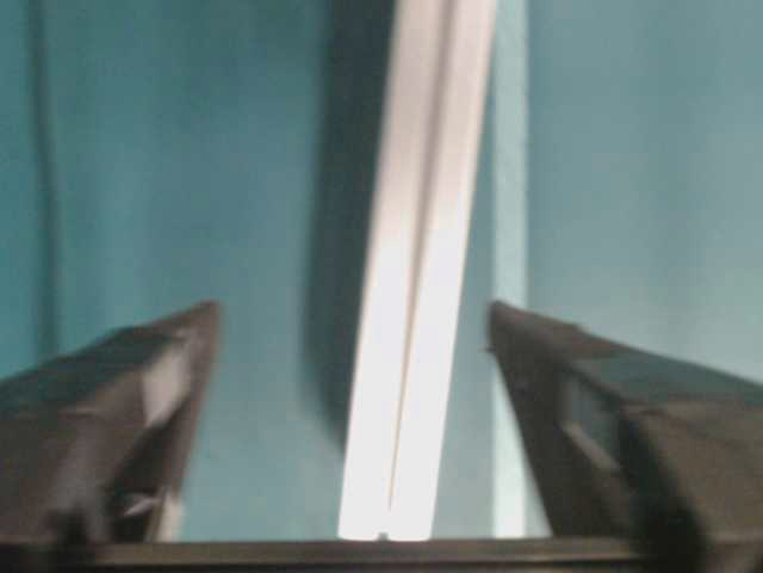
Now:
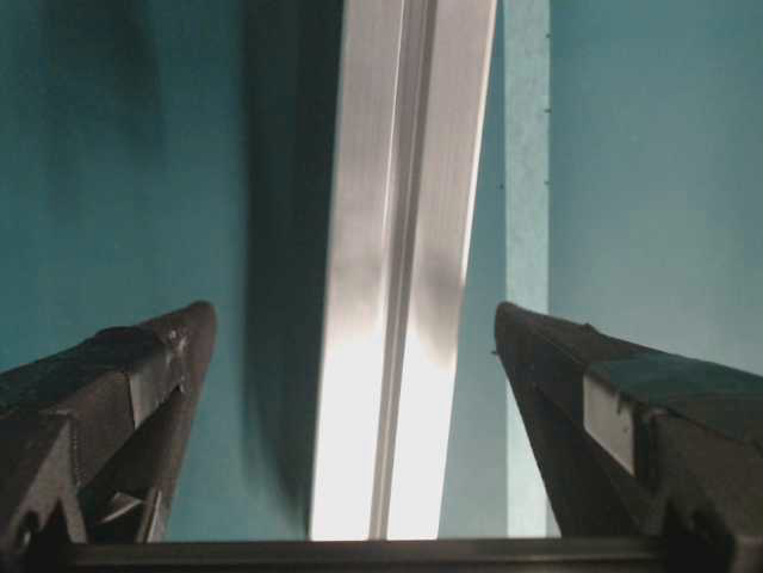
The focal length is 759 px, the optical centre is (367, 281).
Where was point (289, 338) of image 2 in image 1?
[339, 303]
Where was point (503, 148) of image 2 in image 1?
[494, 169]
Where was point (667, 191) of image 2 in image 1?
[608, 201]
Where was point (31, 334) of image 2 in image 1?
[152, 296]
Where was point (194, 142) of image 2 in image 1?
[279, 161]
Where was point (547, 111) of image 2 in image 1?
[524, 144]
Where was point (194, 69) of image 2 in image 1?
[283, 111]
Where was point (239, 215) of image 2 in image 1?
[307, 212]
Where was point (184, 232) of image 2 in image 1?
[268, 223]
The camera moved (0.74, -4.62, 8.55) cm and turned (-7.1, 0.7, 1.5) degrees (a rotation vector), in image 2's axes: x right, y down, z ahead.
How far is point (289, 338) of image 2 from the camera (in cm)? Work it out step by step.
In image 1: (339, 303)
Lens distortion: small
Without the rotation = (339, 303) rotated by (7.1, -0.7, -1.5) degrees = (329, 210)
Disparity in y = 210 - 338 = -128 px
Pixels from centre = 210 - 281 = -71 px
Depth = (focal length * move down - pixels from centre * move ahead) / disparity = (759 * (-4.62) - (-71) * 8.55) / (-128) = (-3506.58 - (-607.05)) / (-128) = -2899.53 / (-128) = 22.7 cm
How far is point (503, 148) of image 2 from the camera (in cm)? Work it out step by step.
In image 1: (494, 169)
Lens distortion: small
Without the rotation = (494, 169) rotated by (7.1, -0.7, -1.5) degrees = (483, 68)
Disparity in y = 68 - 148 = -80 px
Pixels from centre = 68 - 281 = -213 px
Depth = (focal length * move down - pixels from centre * move ahead) / disparity = (759 * (-4.62) - (-213) * 8.55) / (-80) = (-3506.58 - (-1821.15)) / (-80) = -1685.43 / (-80) = 21.1 cm
